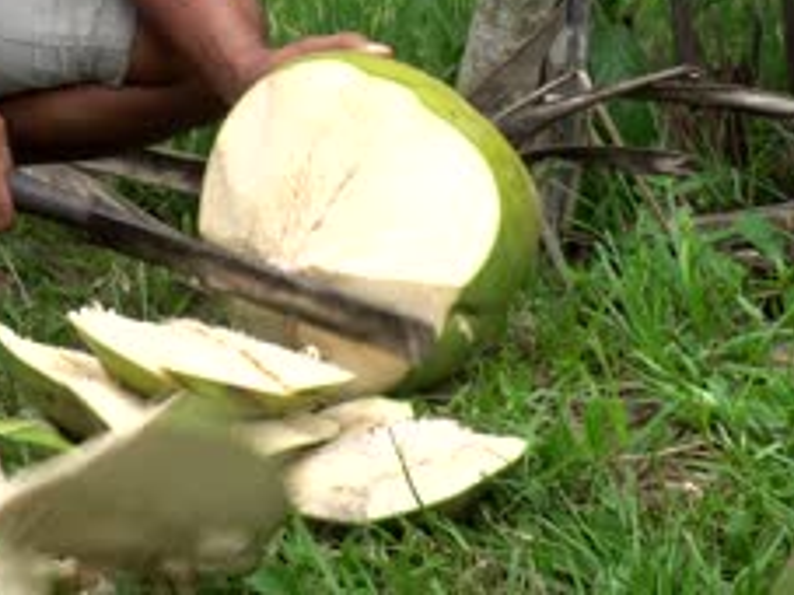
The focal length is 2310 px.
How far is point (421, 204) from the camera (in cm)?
138.5
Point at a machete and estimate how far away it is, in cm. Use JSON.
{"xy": [120, 232], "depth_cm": 133.4}
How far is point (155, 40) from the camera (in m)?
1.660
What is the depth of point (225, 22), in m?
1.583
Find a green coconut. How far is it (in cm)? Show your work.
Location: (376, 208)
Edge pixels: (239, 103), (508, 309)
Apparent span = √((508 − 239)² + (309 − 103)²) = 339 px
True span ≈ 20.6 cm
Depth = focal length × true span / apparent span = 2310 × 20.6 / 339 = 140.4 cm
